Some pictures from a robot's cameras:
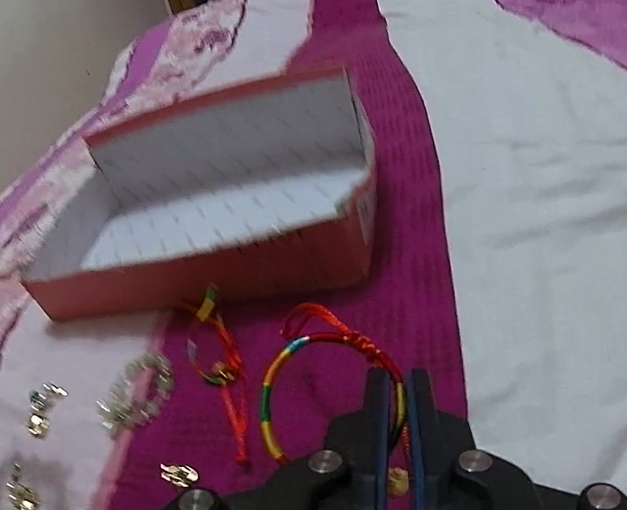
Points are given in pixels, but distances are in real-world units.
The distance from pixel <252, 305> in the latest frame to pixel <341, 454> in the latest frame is 183 millimetres.
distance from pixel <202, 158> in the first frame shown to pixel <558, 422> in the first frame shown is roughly 351 millimetres
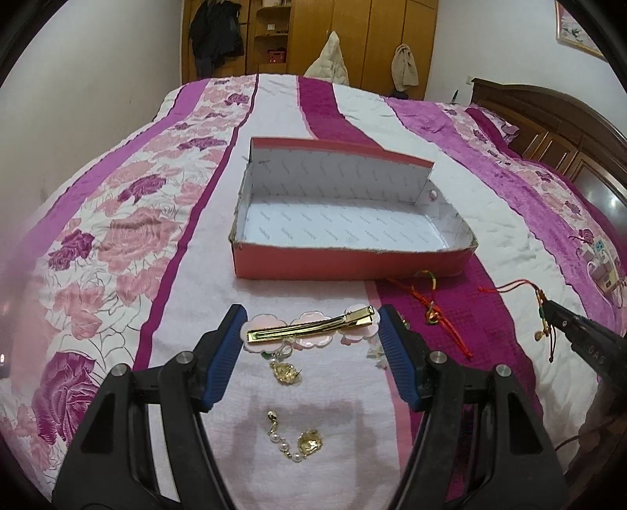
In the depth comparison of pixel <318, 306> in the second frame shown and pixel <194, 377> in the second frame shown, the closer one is pixel <194, 377> in the second frame shown.
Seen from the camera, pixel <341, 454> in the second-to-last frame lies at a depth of 72 millimetres.
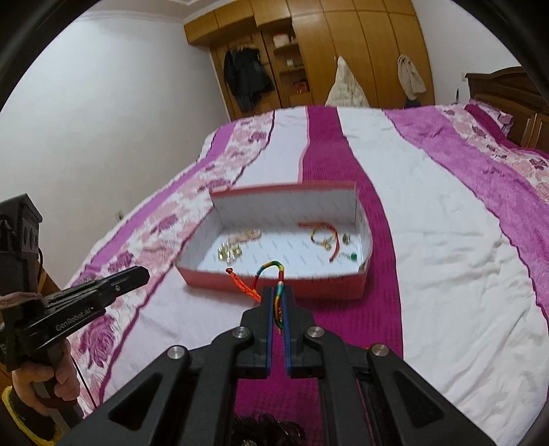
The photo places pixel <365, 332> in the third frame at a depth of 202 millimetres.
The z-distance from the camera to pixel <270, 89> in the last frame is 2484 millimetres.
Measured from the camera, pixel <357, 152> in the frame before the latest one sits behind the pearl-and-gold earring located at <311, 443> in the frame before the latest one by 180 millimetres.
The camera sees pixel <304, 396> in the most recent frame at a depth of 163 millimetres.
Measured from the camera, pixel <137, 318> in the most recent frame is 280 millimetres away.
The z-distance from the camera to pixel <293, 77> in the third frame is 2274 millimetres.
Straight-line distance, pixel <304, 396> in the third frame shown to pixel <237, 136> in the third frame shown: 1231 millimetres.
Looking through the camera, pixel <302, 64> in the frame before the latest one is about 1916 millimetres away.
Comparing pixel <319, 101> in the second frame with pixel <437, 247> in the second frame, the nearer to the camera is pixel <437, 247> in the second frame.
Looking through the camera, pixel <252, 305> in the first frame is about 250 millimetres away.
